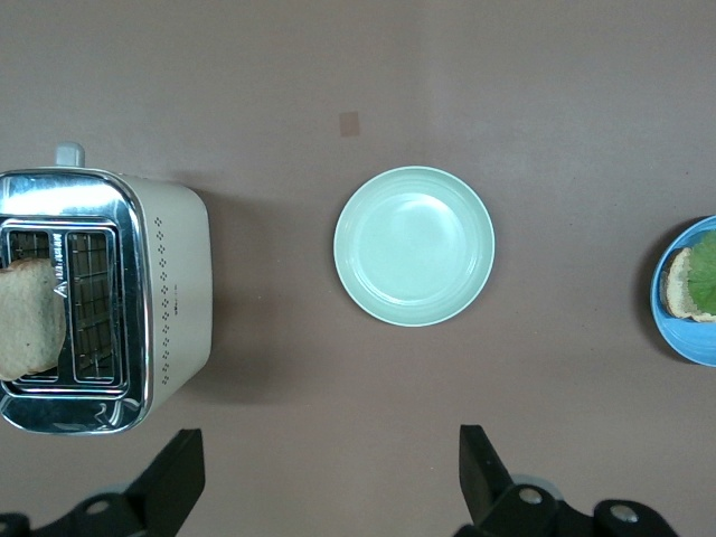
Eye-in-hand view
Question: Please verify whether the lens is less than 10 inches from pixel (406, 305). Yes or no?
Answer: No.

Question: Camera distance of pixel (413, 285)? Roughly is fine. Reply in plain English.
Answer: It's about 22 inches away.

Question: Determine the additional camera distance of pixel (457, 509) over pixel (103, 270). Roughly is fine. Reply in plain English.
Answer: Roughly 7 inches farther from the camera.

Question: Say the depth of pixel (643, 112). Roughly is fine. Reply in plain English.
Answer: Around 21 inches.

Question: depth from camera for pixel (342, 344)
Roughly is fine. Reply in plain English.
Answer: The camera is 23 inches from pixel (342, 344).

